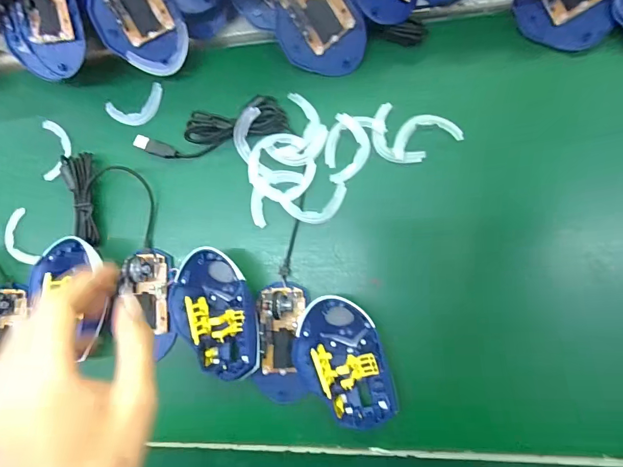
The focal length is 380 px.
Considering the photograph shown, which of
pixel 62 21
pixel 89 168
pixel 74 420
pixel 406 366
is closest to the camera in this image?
pixel 74 420

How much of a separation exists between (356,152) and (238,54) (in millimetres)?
170

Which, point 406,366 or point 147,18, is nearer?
point 147,18

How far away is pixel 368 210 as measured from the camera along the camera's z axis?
0.519 metres

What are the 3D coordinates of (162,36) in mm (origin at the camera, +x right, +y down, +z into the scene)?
(-140, -186, 364)

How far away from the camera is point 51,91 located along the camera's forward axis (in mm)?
423

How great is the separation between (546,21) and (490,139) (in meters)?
0.120

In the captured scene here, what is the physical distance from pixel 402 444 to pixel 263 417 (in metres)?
0.167

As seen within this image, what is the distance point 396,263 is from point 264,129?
0.247 meters

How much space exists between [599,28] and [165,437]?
22.88 inches

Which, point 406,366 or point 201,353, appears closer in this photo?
point 201,353

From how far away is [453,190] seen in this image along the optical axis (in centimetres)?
45.6

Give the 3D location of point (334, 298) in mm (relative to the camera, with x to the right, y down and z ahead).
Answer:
(20, 55, 319)

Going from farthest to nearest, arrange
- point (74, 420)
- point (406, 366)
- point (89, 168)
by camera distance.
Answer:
point (406, 366), point (89, 168), point (74, 420)

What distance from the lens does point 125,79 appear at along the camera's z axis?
407 mm

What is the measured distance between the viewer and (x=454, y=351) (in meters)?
0.422

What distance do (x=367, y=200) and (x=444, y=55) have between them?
19.6 centimetres

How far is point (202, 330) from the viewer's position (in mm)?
357

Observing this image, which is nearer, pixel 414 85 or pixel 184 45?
pixel 184 45

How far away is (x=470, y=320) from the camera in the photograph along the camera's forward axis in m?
0.413

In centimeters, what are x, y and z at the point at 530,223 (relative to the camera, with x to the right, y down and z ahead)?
(22.6, -1.1, 38.8)

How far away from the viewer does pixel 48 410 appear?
178 mm

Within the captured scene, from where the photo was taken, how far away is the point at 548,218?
377mm
